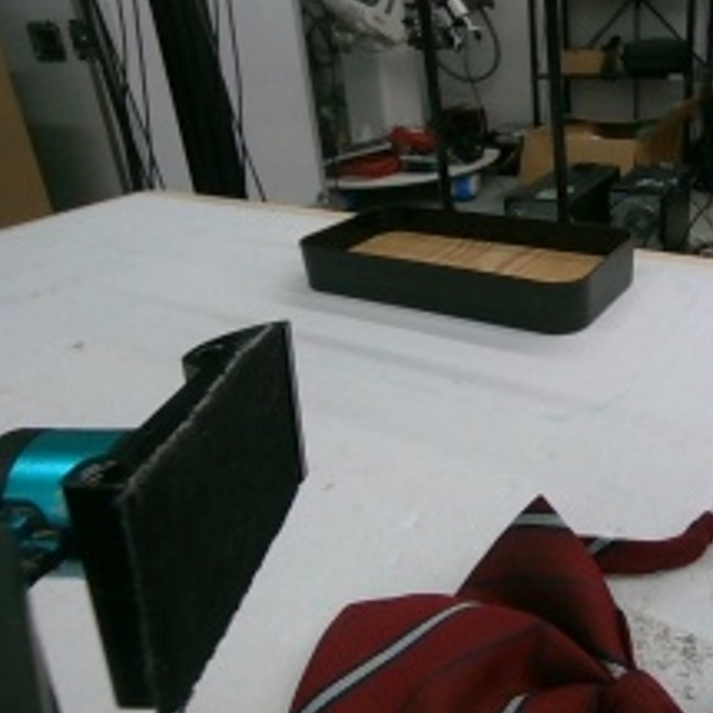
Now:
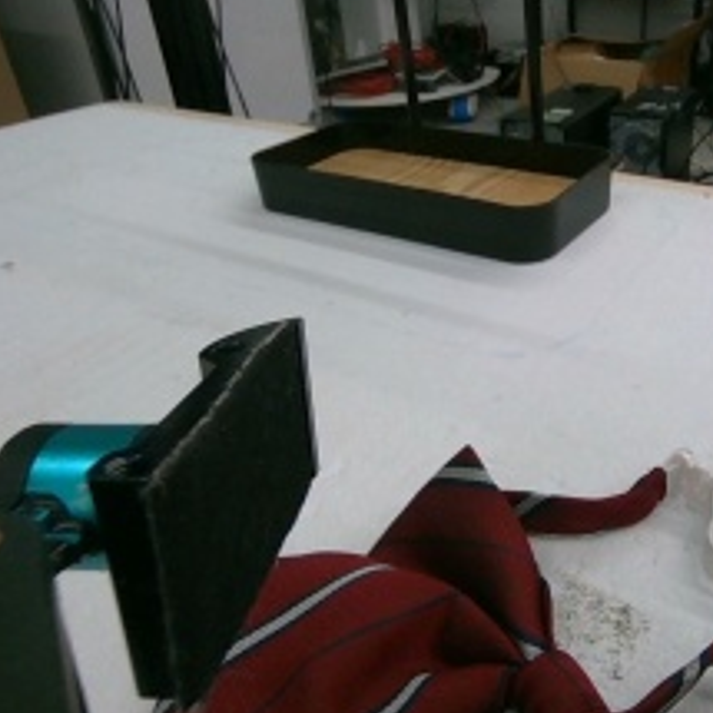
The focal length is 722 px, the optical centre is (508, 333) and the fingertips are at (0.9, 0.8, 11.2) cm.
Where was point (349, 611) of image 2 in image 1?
[447, 644]
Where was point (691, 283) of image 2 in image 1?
out of view
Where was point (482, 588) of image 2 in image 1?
[566, 618]
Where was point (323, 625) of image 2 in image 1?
[424, 656]
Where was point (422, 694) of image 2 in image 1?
[523, 712]
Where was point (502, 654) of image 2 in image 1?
[591, 674]
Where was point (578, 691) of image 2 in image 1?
[661, 703]
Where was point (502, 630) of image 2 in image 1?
[588, 653]
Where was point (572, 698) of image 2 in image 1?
[656, 709]
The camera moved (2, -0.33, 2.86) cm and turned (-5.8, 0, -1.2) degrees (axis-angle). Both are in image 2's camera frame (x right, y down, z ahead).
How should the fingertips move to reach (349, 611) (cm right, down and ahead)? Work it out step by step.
In image 1: (447, 644)
Lens distortion: small
With the camera's turn undone = (447, 644) rotated by (5.8, 0, 1.2) degrees = (444, 559)
Parallax in x = 444 - 349 = 95 px
Pixels from centre = 444 - 508 = -64 px
Depth = (focal length * move right - pixels from centre * move ahead) / parallax = (722 * 2 - (-64) * 2.86) / 95 = (1444 - (-183.04)) / 95 = 1627.04 / 95 = 17.1 cm
Right of the camera = (x - centre x) * depth / focal length = (349 - 508) * 17.1 / 722 = -3.8 cm
Down from the camera = (y - centre y) * depth / focal length = (611 - 333) * 17.1 / 722 = 6.6 cm
Offset = (right, down, depth) - fingertips = (-3.8, 6.6, 17.1) - (0.9, 0.8, 11.2) = (-4.7, 5.8, 5.9) cm
Would closing now pinch that exact spot? no
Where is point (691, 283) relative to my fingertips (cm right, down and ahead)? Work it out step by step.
In image 1: out of view, so can't triangulate
Depth ≈ 32.2 cm
Right of the camera = (x - centre x) * depth / focal length = (691 - 508) * 32.2 / 722 = 8.2 cm
Down from the camera = (y - centre y) * depth / focal length = (283 - 333) * 32.2 / 722 = -2.2 cm
Offset = (right, down, depth) - fingertips = (8.2, -2.2, 32.2) - (0.9, 0.8, 11.2) = (7.3, -3.0, 21.0) cm
Would closing now pinch that exact spot? no
